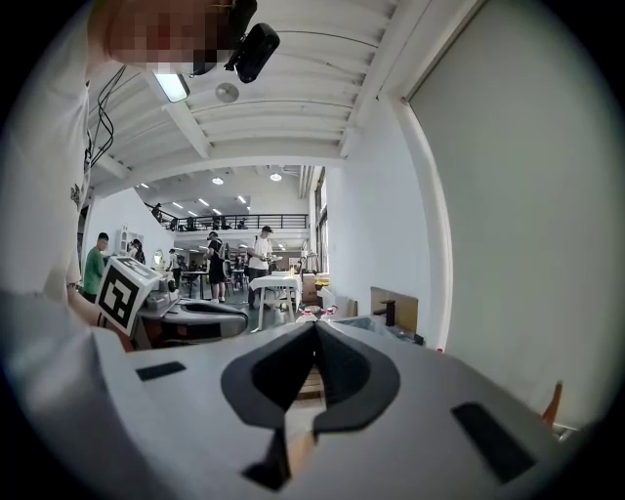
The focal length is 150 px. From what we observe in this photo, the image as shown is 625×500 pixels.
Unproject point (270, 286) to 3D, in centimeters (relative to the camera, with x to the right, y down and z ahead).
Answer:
(-64.2, 52.2, 199.5)

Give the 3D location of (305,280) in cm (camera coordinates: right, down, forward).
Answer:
(-25.5, 75.2, 349.7)

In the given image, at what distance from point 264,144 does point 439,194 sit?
2.19 meters

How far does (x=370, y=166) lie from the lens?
1331 mm

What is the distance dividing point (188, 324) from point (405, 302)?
1.07m

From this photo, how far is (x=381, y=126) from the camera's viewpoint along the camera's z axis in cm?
105.0

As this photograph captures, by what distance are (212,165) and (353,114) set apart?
2060mm

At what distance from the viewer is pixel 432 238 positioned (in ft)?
2.34

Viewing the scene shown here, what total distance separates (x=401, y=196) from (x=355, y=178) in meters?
0.95

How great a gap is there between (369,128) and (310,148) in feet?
3.06

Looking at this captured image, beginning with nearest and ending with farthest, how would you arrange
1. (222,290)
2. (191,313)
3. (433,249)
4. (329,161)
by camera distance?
(191,313) → (433,249) → (329,161) → (222,290)

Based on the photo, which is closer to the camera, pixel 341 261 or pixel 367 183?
pixel 367 183

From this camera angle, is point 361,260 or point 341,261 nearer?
point 361,260

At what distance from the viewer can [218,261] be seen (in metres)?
3.24

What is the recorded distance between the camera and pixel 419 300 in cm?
75.5

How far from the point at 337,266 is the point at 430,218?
6.649ft

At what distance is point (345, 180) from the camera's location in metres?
2.12

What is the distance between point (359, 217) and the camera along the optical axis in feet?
5.45

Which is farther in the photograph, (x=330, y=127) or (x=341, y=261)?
(x=341, y=261)

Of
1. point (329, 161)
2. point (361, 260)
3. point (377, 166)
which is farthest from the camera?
point (329, 161)

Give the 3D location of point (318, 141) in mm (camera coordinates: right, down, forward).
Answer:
(45, -1616, 1920)

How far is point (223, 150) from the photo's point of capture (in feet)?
5.61

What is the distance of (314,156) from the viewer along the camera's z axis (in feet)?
6.22
